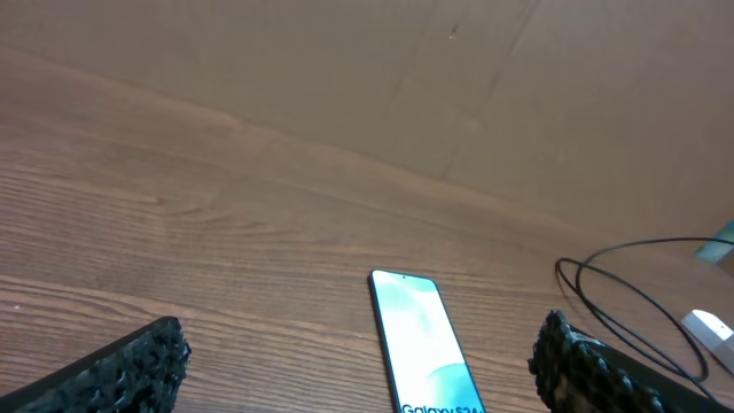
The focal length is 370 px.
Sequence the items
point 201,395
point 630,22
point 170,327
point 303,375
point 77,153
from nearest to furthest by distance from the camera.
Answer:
1. point 170,327
2. point 201,395
3. point 303,375
4. point 77,153
5. point 630,22

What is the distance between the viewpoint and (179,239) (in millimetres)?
320

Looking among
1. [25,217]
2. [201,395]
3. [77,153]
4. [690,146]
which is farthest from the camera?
[690,146]

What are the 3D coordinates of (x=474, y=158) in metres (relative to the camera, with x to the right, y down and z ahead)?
(0.187, -0.085, 0.656)

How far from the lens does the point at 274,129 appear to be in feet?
1.883

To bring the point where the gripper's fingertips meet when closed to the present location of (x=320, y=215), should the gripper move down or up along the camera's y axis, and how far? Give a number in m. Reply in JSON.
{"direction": "up", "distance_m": 0.025}

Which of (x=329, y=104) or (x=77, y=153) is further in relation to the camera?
(x=329, y=104)

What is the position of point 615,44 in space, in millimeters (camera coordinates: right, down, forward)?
(388, -256, 579)

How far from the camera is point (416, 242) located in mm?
459

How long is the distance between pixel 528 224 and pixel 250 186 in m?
0.468

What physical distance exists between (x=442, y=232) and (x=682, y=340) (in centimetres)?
36.6

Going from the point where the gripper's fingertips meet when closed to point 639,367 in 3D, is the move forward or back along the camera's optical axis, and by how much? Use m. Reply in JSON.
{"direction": "back", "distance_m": 0.026}

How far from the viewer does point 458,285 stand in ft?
1.371

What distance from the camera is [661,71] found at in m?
0.612

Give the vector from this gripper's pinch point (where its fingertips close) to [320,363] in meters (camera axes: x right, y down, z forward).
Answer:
(-0.034, 0.081, 0.178)

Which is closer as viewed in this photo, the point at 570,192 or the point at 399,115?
the point at 399,115

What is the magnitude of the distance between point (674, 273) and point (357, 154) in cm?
65.6

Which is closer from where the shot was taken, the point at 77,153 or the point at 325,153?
the point at 77,153

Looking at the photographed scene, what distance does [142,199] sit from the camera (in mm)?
344

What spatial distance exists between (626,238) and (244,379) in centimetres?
83.1

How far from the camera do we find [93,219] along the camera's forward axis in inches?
11.92

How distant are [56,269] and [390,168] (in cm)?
45.5

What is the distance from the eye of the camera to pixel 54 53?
491 mm

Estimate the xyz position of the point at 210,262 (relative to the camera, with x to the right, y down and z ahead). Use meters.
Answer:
(-0.133, 0.046, 0.313)

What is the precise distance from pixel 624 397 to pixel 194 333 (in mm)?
257

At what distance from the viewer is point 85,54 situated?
0.496 m

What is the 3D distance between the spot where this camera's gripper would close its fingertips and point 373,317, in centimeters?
24.4
